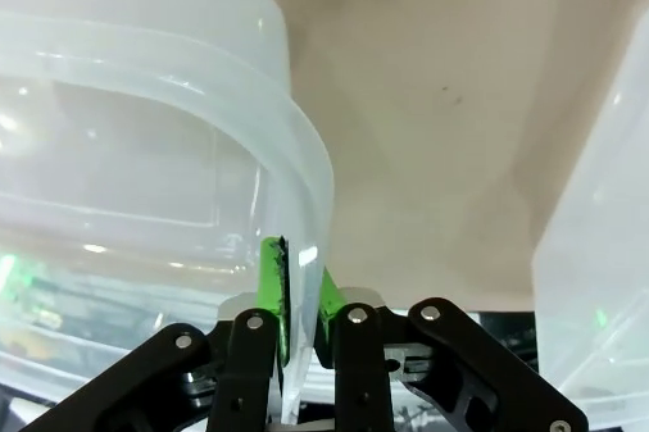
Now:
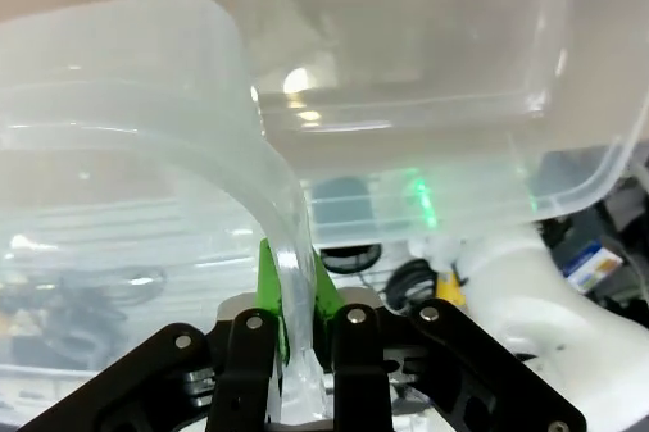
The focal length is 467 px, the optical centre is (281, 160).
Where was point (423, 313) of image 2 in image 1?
on the gripper
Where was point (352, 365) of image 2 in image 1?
on the gripper
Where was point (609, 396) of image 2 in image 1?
out of view
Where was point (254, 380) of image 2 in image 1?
on the gripper
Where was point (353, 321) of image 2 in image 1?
on the gripper
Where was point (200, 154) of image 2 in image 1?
moved
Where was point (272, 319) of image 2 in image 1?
on the gripper
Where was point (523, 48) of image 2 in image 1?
out of view
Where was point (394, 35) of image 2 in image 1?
out of view
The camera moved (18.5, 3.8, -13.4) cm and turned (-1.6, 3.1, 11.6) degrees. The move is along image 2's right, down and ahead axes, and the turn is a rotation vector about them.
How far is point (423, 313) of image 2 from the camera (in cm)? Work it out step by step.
In image 1: it moves with the camera, so can't triangulate
Depth by eye ≈ 11.1 cm
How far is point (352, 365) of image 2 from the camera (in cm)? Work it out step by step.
In image 1: it moves with the camera, so can't triangulate
Depth by eye ≈ 9.4 cm
